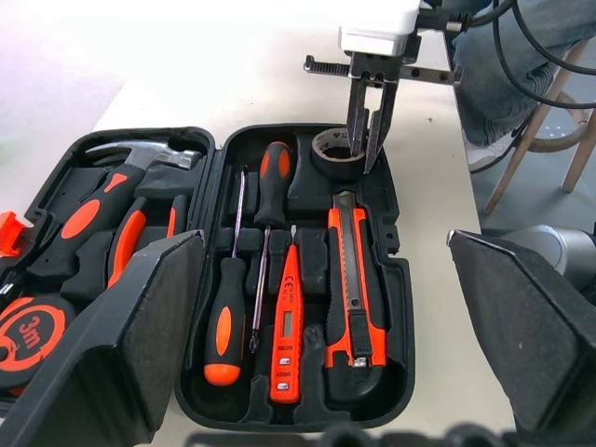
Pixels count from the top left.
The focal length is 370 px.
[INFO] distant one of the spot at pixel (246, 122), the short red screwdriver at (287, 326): the spot at pixel (246, 122)
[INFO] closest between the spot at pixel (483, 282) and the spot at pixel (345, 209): the spot at pixel (483, 282)
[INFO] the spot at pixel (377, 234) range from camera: 25.4 centimetres
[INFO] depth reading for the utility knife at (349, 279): 23.1 centimetres
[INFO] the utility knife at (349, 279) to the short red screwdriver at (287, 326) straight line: 4.8 centimetres
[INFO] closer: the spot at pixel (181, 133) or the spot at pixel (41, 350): the spot at pixel (41, 350)
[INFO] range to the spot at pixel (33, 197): 32.6 centimetres
